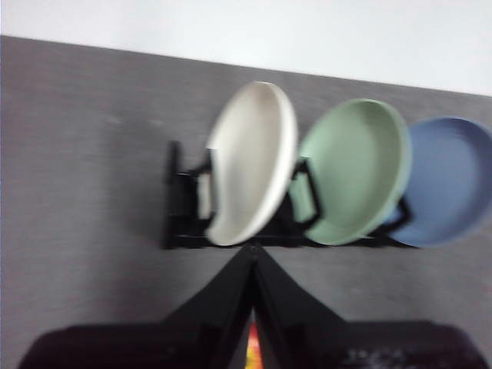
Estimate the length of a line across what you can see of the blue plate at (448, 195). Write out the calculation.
Real size ≈ 18.6 cm
Edge pixels: (437, 245), (459, 117)
Size in the image = √((459 - 437)² + (245 - 117)²) = 130 px
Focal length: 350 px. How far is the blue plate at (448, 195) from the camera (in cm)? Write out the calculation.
Depth = focal length × real size / size in the image = 350 × 18.6 / 130 = 50.1 cm
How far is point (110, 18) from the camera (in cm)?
61.5
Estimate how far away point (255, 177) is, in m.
0.415
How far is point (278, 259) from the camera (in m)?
0.479
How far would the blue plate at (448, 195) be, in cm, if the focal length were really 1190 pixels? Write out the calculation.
Depth = focal length × real size / size in the image = 1190 × 18.6 / 130 = 170.3 cm
